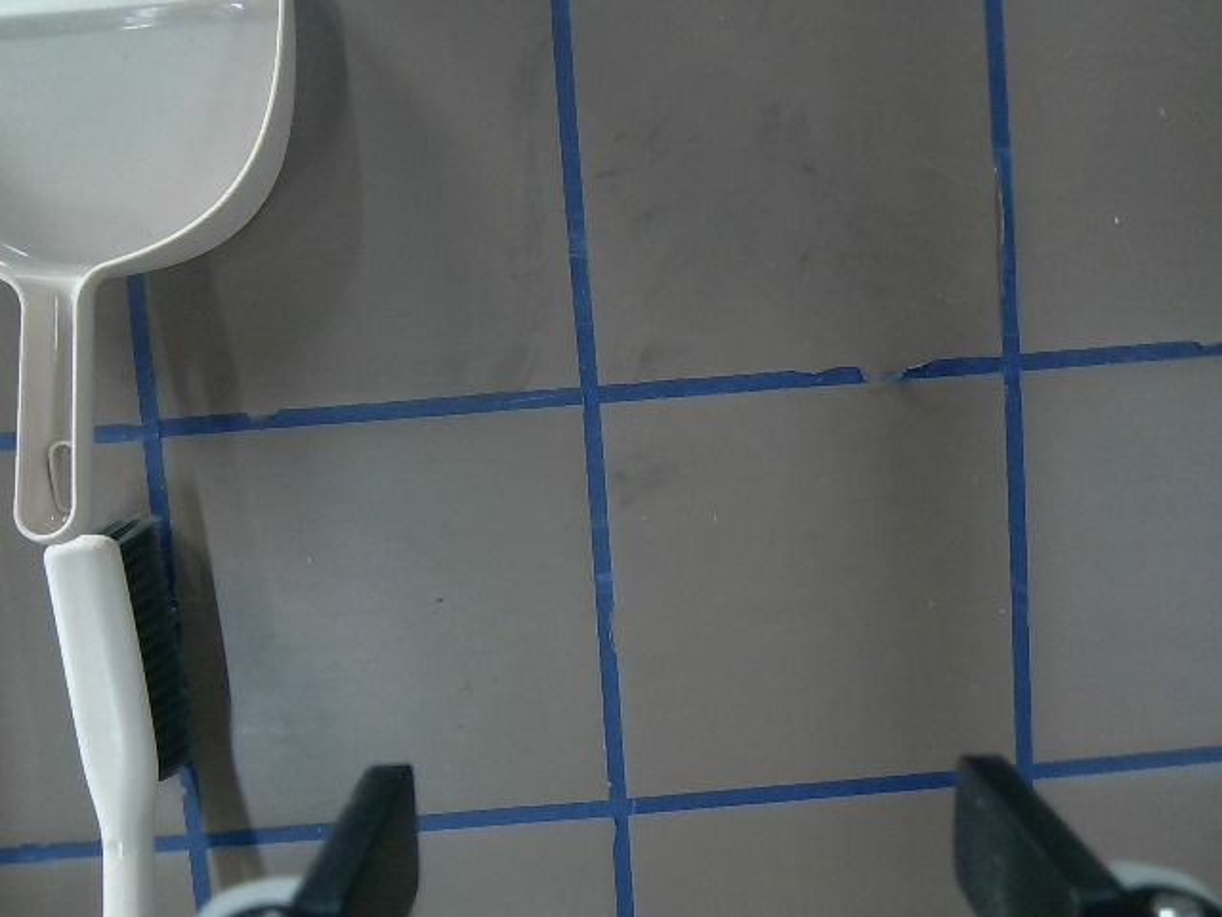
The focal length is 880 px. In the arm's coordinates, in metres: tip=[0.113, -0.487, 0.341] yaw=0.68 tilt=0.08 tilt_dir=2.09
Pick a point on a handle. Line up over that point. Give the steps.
Handle: pixel (58, 304)
Where the gripper would land: (631, 551)
Error right in the picture ≈ -0.283 m
Error up in the picture ≈ 0.134 m
Picture right, in the arm's axes = (cos(yaw), sin(yaw)) = (cos(0.68), sin(0.68)) = (0.778, 0.629)
Picture up, in the arm's axes = (-sin(yaw), cos(yaw)) = (-0.629, 0.778)
Move = error right × picture right + error up × picture up = -0.283 × (0.778, 0.629) + 0.134 × (-0.629, 0.778) = (-0.304, -0.074) m
Goal = tip + move = (0.113, -0.487) + (-0.304, -0.074) = (-0.191, -0.561) m
Length of the move = √((-0.304)² + (-0.074)²) = 0.313 m
Lined up before the move (within 0.02 m)? 0.313 ≥ 0.02, so no
